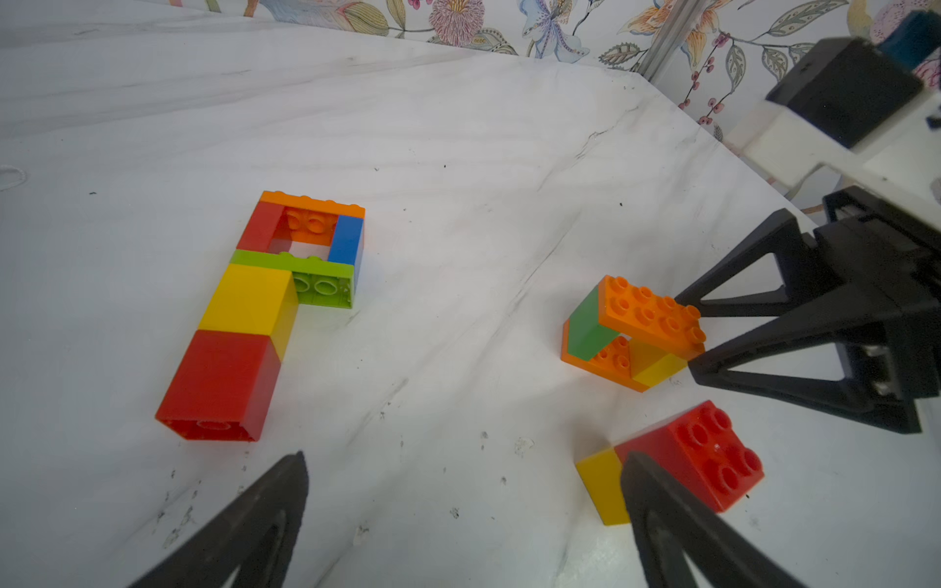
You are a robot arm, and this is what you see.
> If the yellow brick at 253,305 slid steadily rightward across the picture while the orange brick at 642,315 stayed put, would their side-to-side gap shrink at first?
Yes.
> If this photo were flipped top-to-bottom, on which side would the yellow brick at 253,305 appear, right or left?
Left.
> Turning the picture 90 degrees clockwise into portrait, which half would hold the orange brick at 642,315, the bottom or top?
Bottom.
